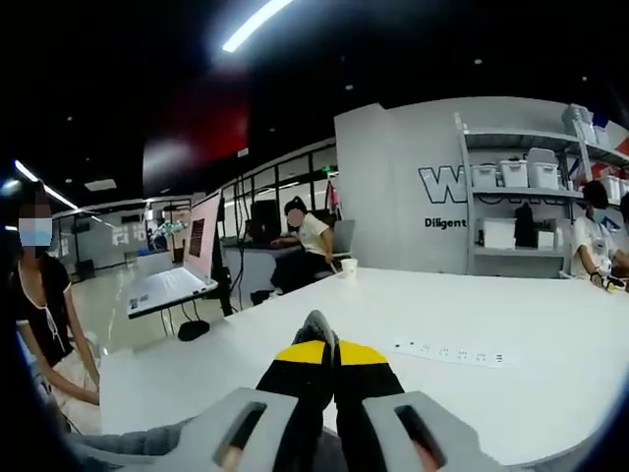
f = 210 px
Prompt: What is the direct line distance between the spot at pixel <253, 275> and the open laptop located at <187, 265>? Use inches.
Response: 69.5 in

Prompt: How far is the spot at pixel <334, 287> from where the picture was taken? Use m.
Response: 0.812 m

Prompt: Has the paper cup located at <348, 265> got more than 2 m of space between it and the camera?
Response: no

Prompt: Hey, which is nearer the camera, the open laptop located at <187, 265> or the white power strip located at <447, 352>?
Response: the white power strip

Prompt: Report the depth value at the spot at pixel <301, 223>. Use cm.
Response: 227.3 cm

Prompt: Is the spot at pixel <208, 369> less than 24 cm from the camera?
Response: no

